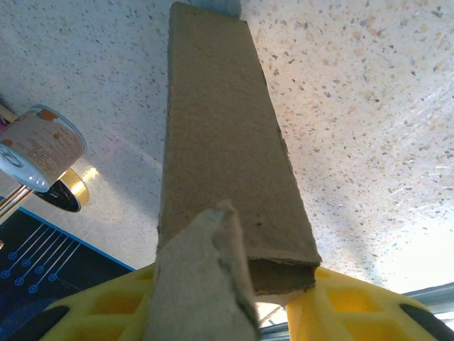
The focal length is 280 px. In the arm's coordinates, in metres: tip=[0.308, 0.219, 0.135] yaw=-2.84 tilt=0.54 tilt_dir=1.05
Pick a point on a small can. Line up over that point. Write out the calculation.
Small can: pixel (41, 143)
Where the gripper would land: (312, 92)
Error right in the image ≈ -0.247 m
Error up in the image ≈ -0.091 m
Image right, in the arm's axes = (cos(yaw), sin(yaw)) = (cos(-2.84), sin(-2.84)) = (-0.955, -0.297)
Image up, in the arm's axes = (-sin(yaw), cos(yaw)) = (0.297, -0.955)
Move = error right * image right + error up * image up = -0.247 * (-0.955, -0.297) + (-0.091) * (0.297, -0.955) = (0.209, 0.160) m
New position = tip + move = (0.308, 0.219) + (0.209, 0.160) = (0.517, 0.379) m
Distance to move = sqrt(0.209^2 + 0.160^2) = 0.263 m
Lined up already (within 0.02 m)? 0.263 >= 0.02, so no
